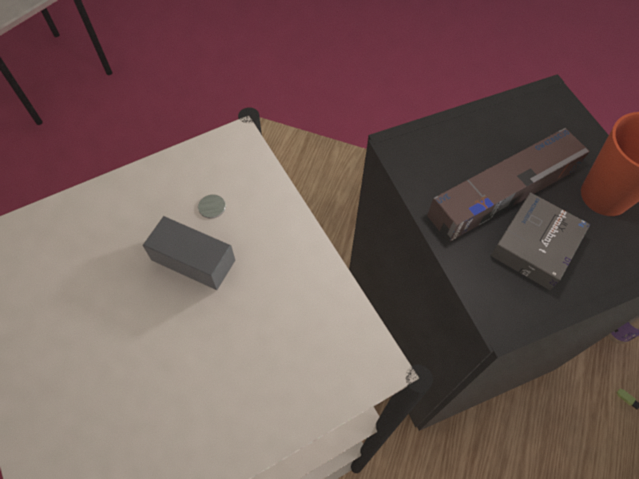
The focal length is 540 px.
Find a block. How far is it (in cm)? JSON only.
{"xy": [189, 252], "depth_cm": 40.5}
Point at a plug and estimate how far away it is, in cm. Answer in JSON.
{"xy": [628, 398], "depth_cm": 98.1}
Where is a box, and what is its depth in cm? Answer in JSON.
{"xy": [541, 241], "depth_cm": 58.8}
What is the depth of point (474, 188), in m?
0.607
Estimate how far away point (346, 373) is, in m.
0.390
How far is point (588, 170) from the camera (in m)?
0.670
